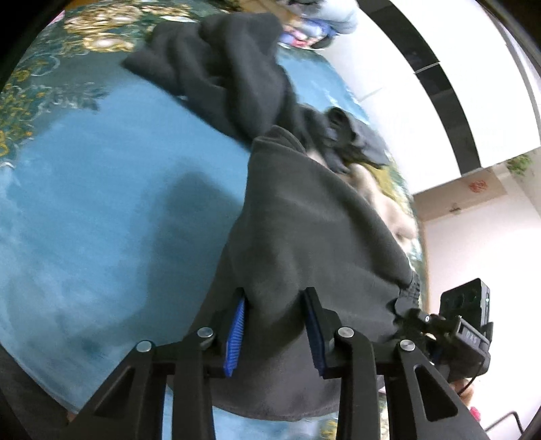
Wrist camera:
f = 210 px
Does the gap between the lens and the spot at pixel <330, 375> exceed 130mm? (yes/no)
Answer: No
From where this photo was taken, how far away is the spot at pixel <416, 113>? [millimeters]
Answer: About 1169mm
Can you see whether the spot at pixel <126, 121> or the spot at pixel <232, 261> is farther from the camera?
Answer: The spot at pixel <126, 121>
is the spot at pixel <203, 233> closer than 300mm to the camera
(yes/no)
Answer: Yes
